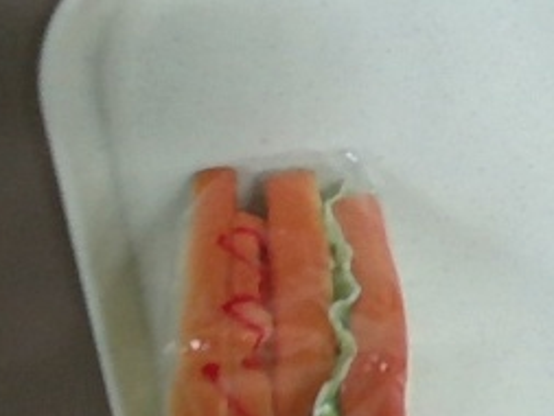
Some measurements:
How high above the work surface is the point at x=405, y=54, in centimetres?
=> Approximately 0.0 centimeters.
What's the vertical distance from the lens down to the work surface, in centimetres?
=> Approximately 20.3 centimeters.
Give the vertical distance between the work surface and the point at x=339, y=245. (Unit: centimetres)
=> Approximately 2.9 centimeters.
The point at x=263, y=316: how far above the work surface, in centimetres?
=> Approximately 4.8 centimeters.
